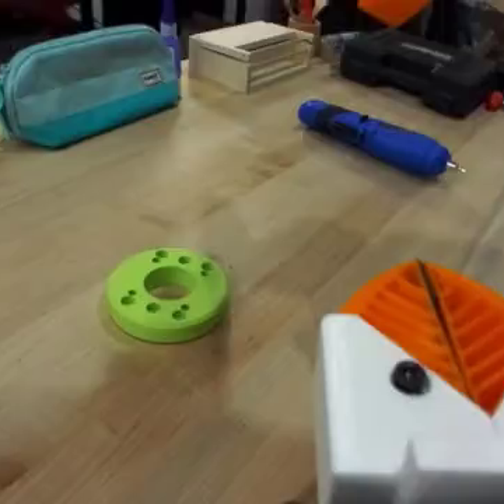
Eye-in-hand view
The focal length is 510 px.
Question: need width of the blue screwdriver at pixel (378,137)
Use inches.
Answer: ~1.8 in

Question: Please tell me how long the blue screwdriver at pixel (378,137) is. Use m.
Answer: ~0.211 m

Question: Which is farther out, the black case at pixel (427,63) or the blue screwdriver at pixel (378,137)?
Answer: the black case

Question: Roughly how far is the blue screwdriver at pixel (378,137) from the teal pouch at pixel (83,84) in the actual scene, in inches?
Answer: ~13.6 in

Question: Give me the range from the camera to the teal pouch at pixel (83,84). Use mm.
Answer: ~565 mm

